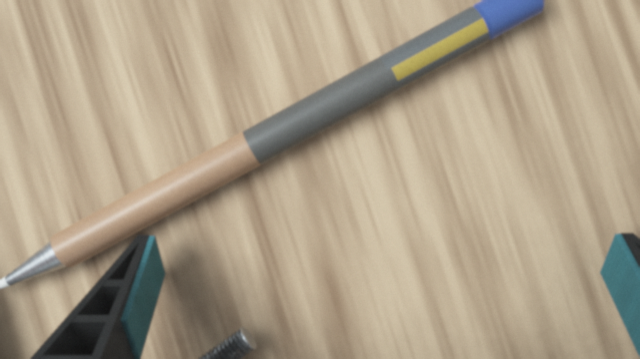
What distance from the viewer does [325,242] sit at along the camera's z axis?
0.463ft

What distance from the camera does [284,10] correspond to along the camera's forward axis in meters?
0.14

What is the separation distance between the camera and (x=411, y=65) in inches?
5.18

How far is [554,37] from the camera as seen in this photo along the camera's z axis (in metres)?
0.14

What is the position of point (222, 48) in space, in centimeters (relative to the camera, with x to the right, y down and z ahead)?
(-2.3, -3.1, 14.2)

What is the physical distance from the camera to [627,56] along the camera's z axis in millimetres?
137

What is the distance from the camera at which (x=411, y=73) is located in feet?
0.43

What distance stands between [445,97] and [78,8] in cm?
9.0

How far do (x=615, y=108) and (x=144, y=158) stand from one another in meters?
0.11

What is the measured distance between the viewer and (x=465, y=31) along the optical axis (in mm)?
131

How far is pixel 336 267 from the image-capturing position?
141 mm

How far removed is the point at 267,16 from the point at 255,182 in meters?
0.04

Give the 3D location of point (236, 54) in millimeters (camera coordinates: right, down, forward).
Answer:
(-20, -30, 142)
